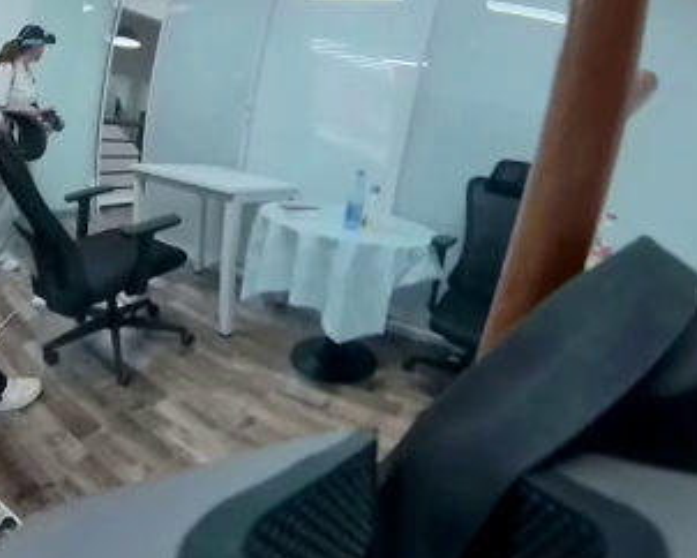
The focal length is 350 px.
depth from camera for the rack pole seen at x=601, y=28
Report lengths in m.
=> 0.09 m
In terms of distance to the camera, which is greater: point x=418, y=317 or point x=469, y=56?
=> point x=418, y=317
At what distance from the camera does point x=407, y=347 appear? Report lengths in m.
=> 1.98 m
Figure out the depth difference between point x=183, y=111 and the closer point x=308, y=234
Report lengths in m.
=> 1.24 m
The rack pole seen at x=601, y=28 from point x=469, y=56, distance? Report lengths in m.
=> 1.92 m
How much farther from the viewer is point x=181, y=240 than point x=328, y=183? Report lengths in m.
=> 0.58 m
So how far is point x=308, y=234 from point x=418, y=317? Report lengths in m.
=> 1.08 m
